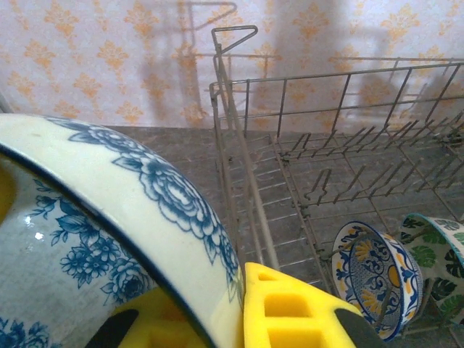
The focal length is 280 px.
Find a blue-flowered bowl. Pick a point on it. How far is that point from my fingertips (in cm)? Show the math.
Where the fingertips would meet: pixel (236, 278), depth: about 9.3 cm
Blue-flowered bowl: pixel (373, 264), depth: about 34.9 cm
Forward = object depth - fingertip depth = 34.9 - 9.3 = 25.6 cm
Right of the fingertips: about 17.1 cm
Down from the fingertips: about 8.0 cm
Straight-line distance = sqrt(forward^2 + right^2 + down^2) = sqrt(25.6^2 + 17.1^2 + 8.0^2) = 31.8 cm
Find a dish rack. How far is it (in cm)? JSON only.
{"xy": [293, 186], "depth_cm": 50.4}
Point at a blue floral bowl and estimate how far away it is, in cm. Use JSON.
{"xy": [104, 222], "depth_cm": 4.7}
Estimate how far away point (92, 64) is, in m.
0.542
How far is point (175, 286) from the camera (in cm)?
4.9
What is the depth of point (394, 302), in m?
0.314
